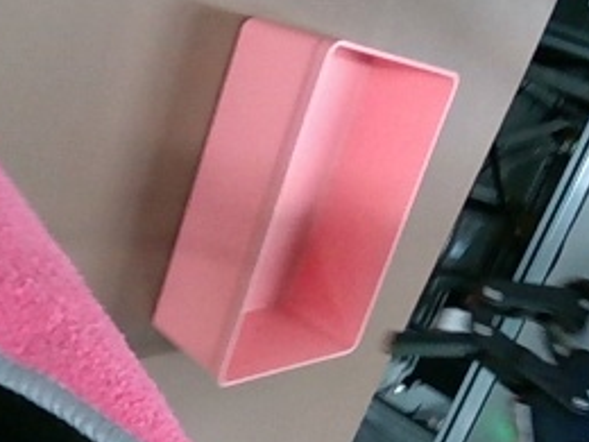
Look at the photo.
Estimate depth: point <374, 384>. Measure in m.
Looks like 1.384 meters.
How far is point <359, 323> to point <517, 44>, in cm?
About 52.6 centimeters, straight-line.
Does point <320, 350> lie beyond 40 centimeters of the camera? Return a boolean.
true
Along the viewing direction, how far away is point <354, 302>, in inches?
The camera is 39.1 inches from point <354, 302>.
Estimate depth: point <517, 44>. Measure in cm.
Maybe 127.7 centimeters.
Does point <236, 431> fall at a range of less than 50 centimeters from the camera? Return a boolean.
false
